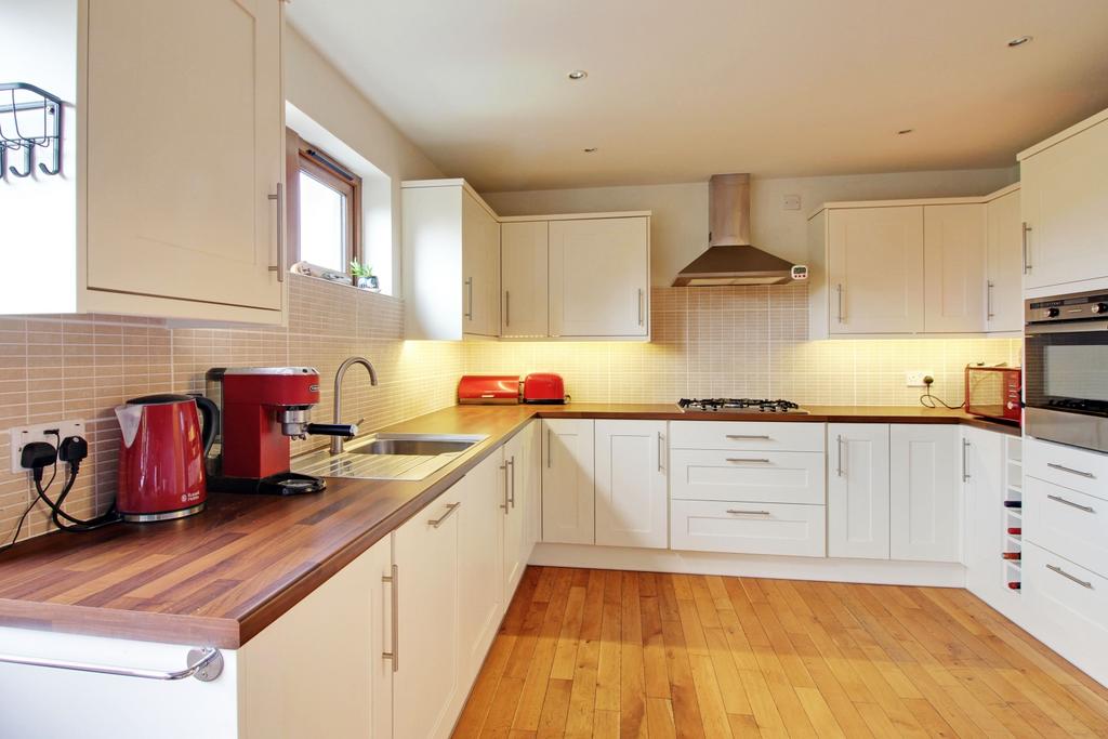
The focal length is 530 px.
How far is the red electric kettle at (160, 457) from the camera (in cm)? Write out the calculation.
Endpoints: (167, 393), (167, 520)
Actual span ≈ 26.4 cm
Span in the image = 520 − 393 = 127 px
Depth = focal length × actual span / span in the image = 530 × 26.4 / 127 = 110.2 cm
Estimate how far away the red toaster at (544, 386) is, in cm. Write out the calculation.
Endpoints: (522, 388), (565, 388)
Actual span ≈ 27.2 cm
Span in the image = 565 − 522 = 43 px
Depth = focal length × actual span / span in the image = 530 × 27.2 / 43 = 335.3 cm
